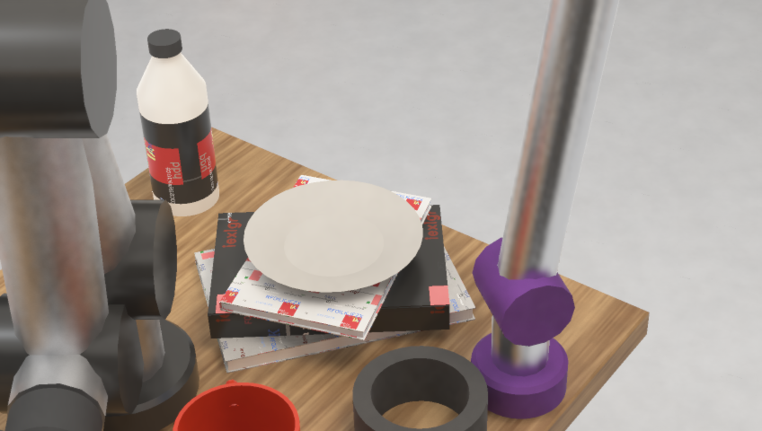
- depth from camera for the plate at (332, 236)
Report lengths in feet.
= 4.0
- Using depth, how far is the plate at (332, 236) from the surface at (644, 28)? Report lengths in feet.
= 5.9
- Tell me how far into the scene the bottle at (177, 128) sits, measured from the camera. Report lengths in feet.
= 4.2
- Please give distance of the bottle at (177, 128) from the surface at (236, 47). Report lengths in feet.
= 5.3
